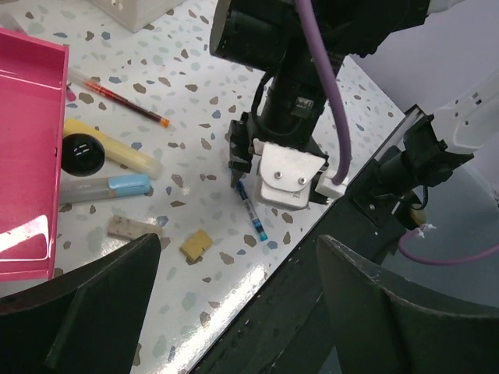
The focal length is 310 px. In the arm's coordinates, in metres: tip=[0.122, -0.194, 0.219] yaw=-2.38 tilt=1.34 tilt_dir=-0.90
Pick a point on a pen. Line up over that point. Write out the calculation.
Pen: at (251, 213)
Spot straight below the gripper: (165, 298)
Gap right in the image ≈ 0.096 m
Gap up in the image ≈ 0.114 m
Image right, in the arm's axes = (cos(yaw), sin(yaw)) = (cos(-2.38), sin(-2.38)) = (-0.724, -0.690)
Image up, in the arm's axes = (-sin(yaw), cos(yaw)) = (0.690, -0.724)
Move = gap right · image right + gap up · image up = 0.096 · (-0.724, -0.690) + 0.114 · (0.690, -0.724) = (0.009, -0.149) m
Target = tip + move = (0.122, -0.194) + (0.009, -0.149) = (0.131, -0.343) m
Distance to move = √(0.009² + (-0.149)²) = 0.149 m
Already lined up (within 0.02 m)? 0.149 ≥ 0.02, so no
